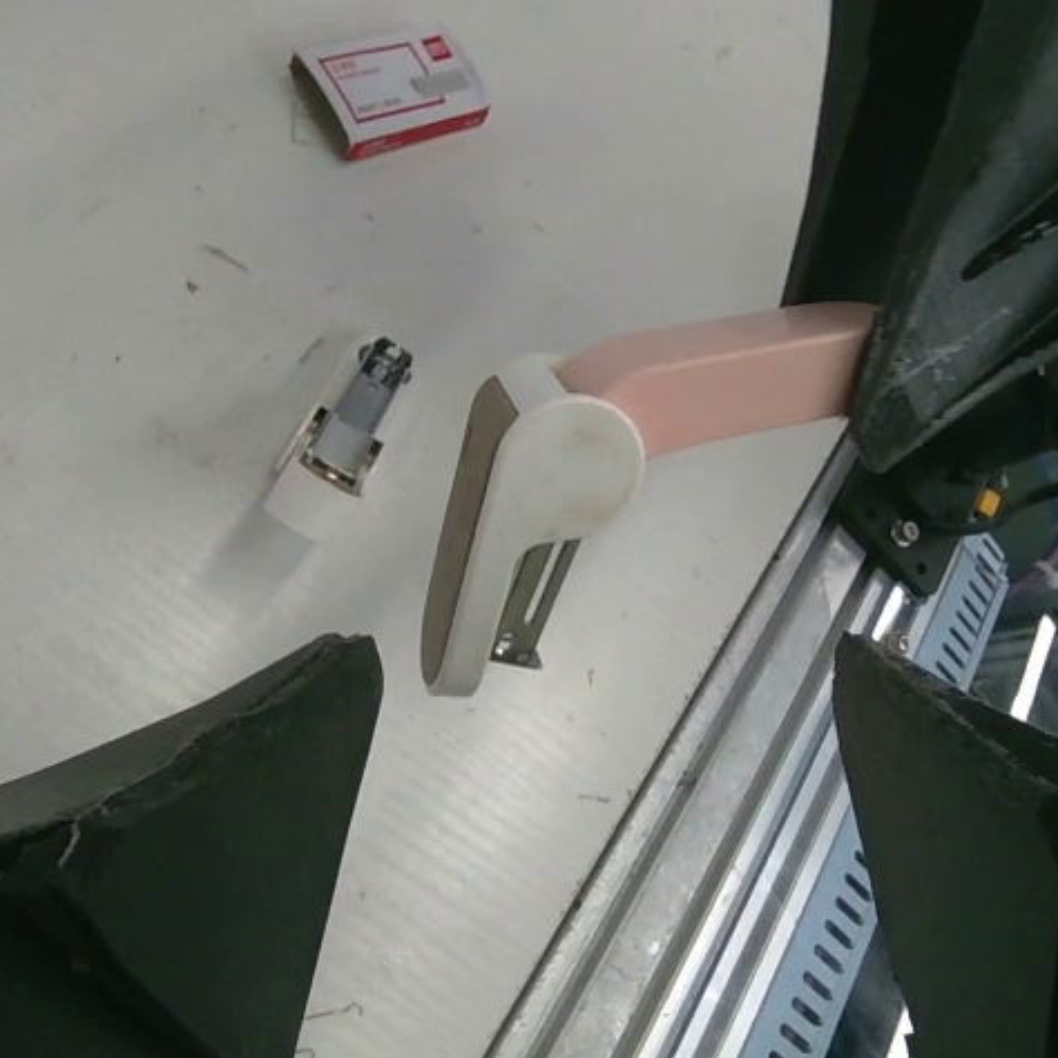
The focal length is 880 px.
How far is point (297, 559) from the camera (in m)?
0.284
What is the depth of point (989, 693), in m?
0.444
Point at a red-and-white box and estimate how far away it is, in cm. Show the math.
Position in the image: (402, 88)
Edges: (314, 109), (471, 65)
Span in the image = √((471 − 314)² + (109 − 65)²) = 163 px
Real span ≈ 6.6 cm
Distance from the camera = focal length × real span / span in the image = 880 × 6.6 / 163 = 35.6 cm
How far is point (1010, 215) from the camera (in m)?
0.143
